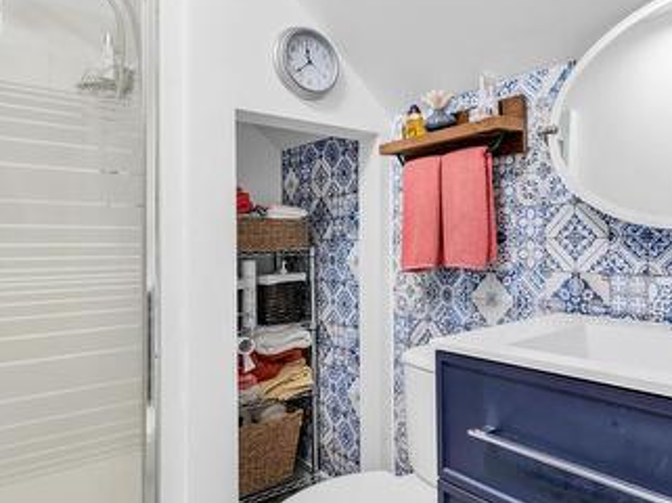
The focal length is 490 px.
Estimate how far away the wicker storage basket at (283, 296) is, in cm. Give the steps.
Edge pixels: (256, 299), (310, 299)
Real span ~ 23.6 cm
Apparent span = 310 - 256 = 54 px
Distance from the camera = focal length * real span / apparent span = 490 * 23.6 / 54 = 214.1 cm
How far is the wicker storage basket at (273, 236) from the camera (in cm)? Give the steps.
Edge pixels: (236, 234), (310, 234)
Real span ~ 30.6 cm
Apparent span = 310 - 236 = 74 px
Distance from the camera = focal length * real span / apparent span = 490 * 30.6 / 74 = 202.6 cm
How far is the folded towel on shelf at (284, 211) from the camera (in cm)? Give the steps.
Edge pixels: (266, 210), (308, 213)
Real span ~ 18.2 cm
Apparent span = sqrt((308 - 266)**2 + (213 - 210)**2) = 42 px
Distance from the camera = focal length * real span / apparent span = 490 * 18.2 / 42 = 212.3 cm
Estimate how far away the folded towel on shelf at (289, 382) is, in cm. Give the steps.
Edge pixels: (259, 394), (312, 371)
Real span ~ 25.2 cm
Apparent span = sqrt((312 - 259)**2 + (394 - 371)**2) = 58 px
Distance from the camera = focal length * real span / apparent span = 490 * 25.2 / 58 = 212.9 cm
